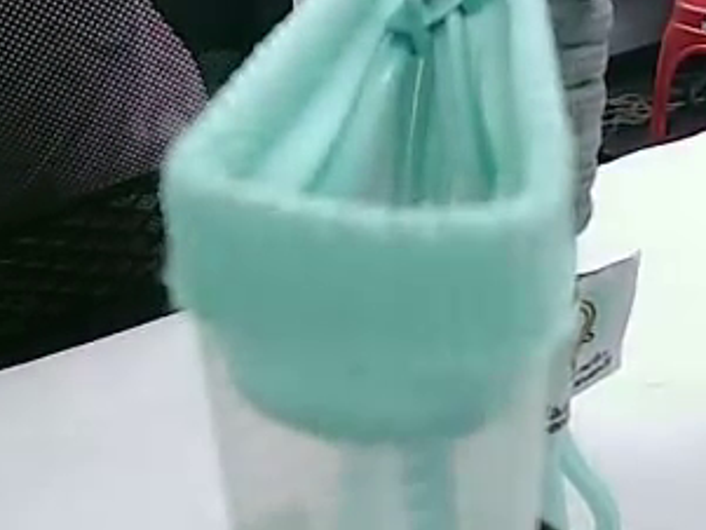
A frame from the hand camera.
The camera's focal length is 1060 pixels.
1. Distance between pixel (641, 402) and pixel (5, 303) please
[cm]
roughly 45.4 centimetres
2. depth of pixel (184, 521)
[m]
roughly 0.356 metres
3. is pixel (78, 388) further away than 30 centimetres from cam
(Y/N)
Y
